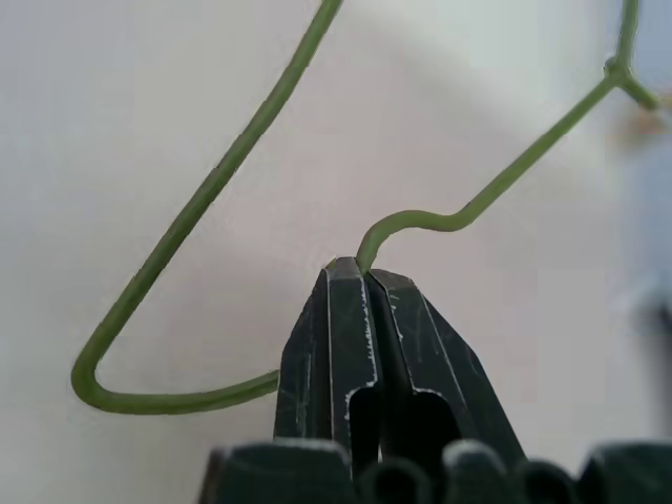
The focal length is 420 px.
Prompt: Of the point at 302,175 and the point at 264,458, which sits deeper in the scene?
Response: point at 302,175

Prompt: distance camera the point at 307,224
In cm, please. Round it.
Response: 20

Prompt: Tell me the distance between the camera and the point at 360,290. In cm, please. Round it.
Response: 8

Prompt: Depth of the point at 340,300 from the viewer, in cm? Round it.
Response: 7

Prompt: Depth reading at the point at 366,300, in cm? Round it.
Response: 7

